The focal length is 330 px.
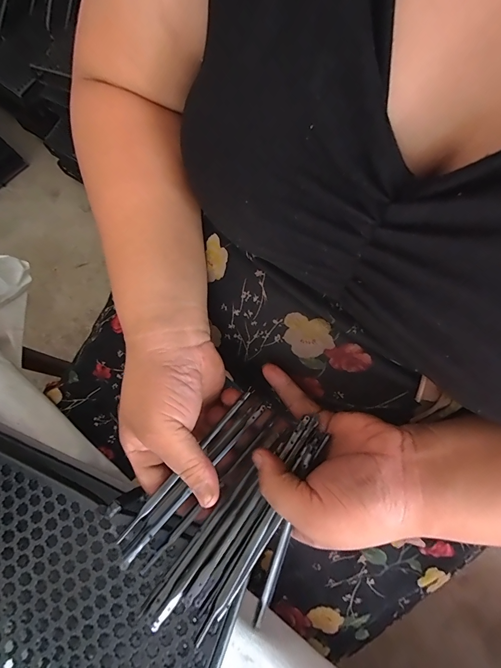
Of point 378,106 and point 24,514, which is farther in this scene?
point 24,514

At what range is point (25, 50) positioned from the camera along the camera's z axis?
2.827 ft

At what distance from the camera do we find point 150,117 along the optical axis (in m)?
0.243

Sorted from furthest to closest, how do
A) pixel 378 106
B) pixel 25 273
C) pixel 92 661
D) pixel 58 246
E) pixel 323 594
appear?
pixel 58 246
pixel 25 273
pixel 323 594
pixel 92 661
pixel 378 106

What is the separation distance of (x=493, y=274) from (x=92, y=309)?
2.939 ft

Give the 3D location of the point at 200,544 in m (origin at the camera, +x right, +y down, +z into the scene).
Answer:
(-0.033, 0.136, 0.214)

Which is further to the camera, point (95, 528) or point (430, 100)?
point (95, 528)

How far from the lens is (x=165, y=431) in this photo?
201 millimetres

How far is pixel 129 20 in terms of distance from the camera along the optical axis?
202mm

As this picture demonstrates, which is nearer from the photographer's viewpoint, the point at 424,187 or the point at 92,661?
the point at 424,187

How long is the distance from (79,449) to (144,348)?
0.534 feet

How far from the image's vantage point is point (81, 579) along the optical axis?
0.217 metres

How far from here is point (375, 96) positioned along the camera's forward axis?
0.447 feet

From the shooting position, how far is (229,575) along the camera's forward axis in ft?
0.672

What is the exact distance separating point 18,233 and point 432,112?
110.9 cm

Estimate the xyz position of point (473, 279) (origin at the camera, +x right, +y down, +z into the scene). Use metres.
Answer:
(0.094, -0.023, 0.140)

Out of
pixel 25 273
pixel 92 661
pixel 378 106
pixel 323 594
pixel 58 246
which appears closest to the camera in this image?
pixel 378 106

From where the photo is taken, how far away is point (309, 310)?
0.770 feet

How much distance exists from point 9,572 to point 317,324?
0.870 feet

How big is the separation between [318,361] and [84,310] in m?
0.796

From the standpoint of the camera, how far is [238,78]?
15.8 centimetres

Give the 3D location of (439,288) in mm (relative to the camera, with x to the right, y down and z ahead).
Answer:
(86, -21, 150)
